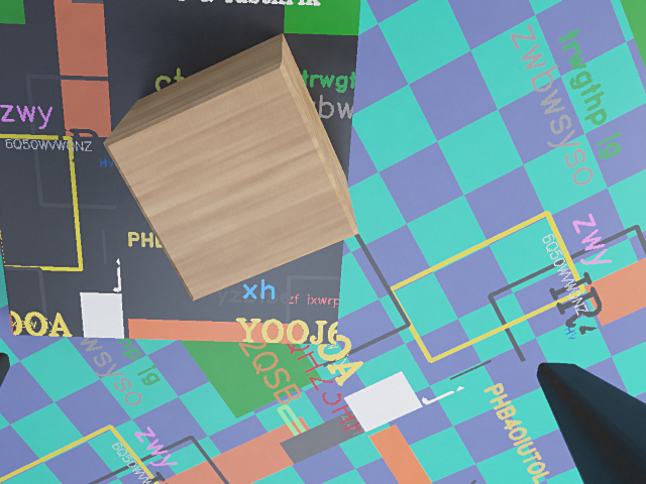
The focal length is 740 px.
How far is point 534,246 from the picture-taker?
280 millimetres

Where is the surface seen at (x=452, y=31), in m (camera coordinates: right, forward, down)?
(0.043, 0.247, -0.070)

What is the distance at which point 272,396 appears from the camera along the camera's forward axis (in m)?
0.302

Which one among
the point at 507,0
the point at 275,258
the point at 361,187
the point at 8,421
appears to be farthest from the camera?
the point at 8,421

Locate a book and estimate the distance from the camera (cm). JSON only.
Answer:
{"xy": [79, 194], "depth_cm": 24.9}

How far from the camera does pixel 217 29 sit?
22.9 centimetres

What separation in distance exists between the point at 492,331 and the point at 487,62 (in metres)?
0.105

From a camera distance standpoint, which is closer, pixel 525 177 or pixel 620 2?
pixel 620 2

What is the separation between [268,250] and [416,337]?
109 millimetres

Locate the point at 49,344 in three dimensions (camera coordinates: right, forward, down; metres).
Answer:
(-0.108, 0.288, 0.041)

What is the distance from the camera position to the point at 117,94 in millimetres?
236

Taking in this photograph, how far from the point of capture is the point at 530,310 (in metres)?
0.291

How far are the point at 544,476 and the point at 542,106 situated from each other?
163mm

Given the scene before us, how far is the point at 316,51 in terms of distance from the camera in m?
0.234

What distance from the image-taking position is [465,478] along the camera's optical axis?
0.324 meters

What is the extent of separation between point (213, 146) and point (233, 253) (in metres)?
0.031

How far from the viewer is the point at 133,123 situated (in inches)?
7.78

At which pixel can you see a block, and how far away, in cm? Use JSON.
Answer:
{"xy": [234, 169], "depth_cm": 19.4}

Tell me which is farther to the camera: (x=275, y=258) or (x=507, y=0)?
(x=507, y=0)
